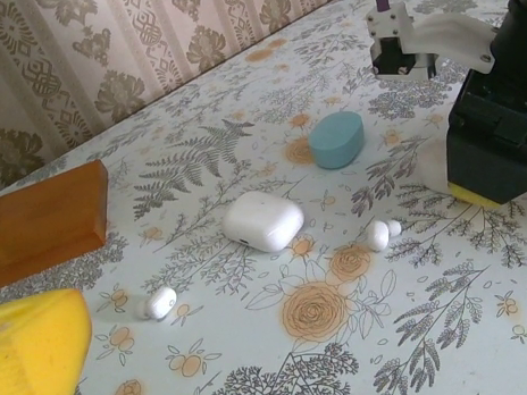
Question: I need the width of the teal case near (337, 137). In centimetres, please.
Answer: 5.1 centimetres

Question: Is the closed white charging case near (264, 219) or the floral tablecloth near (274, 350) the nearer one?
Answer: the floral tablecloth

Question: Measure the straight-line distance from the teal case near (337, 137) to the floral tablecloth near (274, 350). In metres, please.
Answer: 0.179 metres

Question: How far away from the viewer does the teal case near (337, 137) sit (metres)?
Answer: 0.374 metres

